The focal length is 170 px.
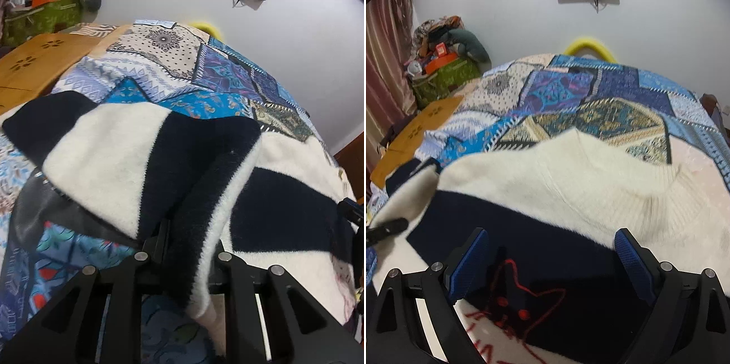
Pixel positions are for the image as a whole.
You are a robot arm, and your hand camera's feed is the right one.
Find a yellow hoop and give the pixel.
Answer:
(589, 45)

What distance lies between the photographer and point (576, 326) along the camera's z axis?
0.084 m

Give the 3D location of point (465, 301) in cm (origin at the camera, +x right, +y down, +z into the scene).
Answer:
(-6.9, 9.8, 10.5)

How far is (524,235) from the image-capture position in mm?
137

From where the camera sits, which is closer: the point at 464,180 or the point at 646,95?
the point at 464,180

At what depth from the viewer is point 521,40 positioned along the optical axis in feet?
3.387

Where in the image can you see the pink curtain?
(369, 93)

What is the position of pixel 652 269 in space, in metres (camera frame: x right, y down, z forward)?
(0.050, 0.042, 0.064)

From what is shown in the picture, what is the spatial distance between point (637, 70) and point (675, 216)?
1.785 ft

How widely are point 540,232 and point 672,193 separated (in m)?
0.122

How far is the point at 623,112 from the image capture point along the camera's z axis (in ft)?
0.794

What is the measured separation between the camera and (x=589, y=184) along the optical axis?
0.148 meters

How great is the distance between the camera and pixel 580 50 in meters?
0.986

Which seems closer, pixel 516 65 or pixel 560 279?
pixel 560 279

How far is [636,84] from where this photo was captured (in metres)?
0.398

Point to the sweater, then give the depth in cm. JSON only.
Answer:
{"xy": [570, 185], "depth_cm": 15.2}

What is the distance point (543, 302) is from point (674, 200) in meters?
0.135

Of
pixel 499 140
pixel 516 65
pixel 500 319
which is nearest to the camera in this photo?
pixel 500 319

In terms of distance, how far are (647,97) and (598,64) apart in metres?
0.231

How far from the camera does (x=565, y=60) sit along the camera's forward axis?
52.6cm

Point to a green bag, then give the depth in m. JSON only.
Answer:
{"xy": [444, 76], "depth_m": 1.002}
